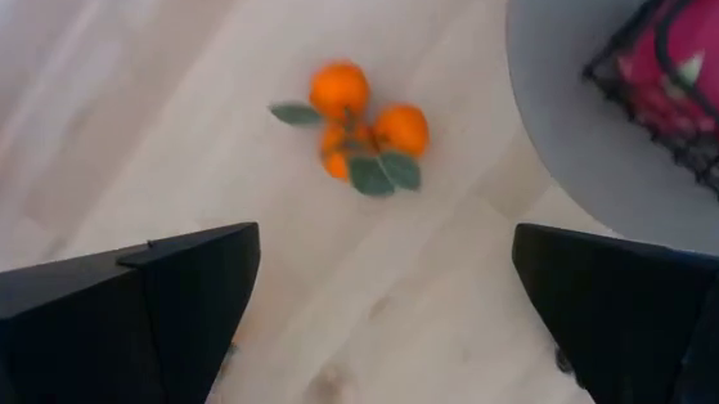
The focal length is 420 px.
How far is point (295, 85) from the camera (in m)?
0.32
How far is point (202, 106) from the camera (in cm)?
32.0
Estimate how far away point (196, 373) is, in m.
0.08
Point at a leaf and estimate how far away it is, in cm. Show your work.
Pixel: (400, 165)
Opposite edges: (383, 171), (419, 171)
Span in the image = 419 − 383 = 36 px
Physical span ≈ 2.5 cm
Depth = focal length × physical span ÷ span in the image = 420 × 2.5 ÷ 36 = 29.2 cm
